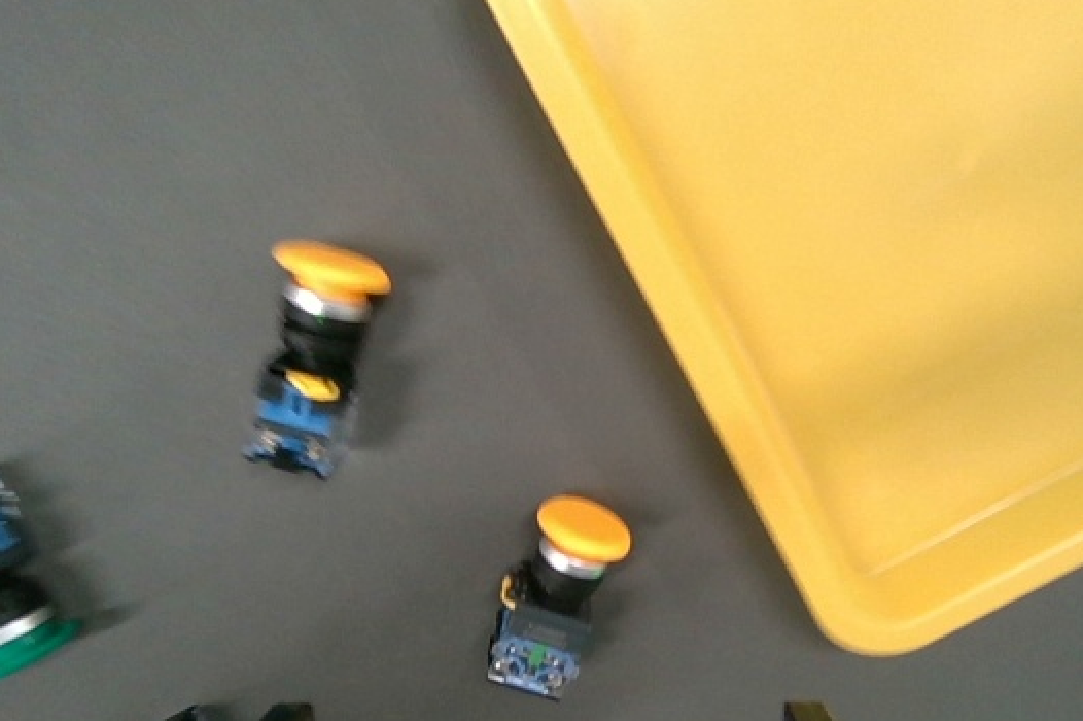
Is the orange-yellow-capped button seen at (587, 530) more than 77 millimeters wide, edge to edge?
no

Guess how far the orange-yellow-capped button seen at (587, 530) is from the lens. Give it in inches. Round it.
12 inches

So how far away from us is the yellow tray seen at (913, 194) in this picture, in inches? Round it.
12 inches

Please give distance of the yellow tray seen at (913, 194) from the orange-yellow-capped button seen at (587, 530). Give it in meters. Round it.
0.18 meters

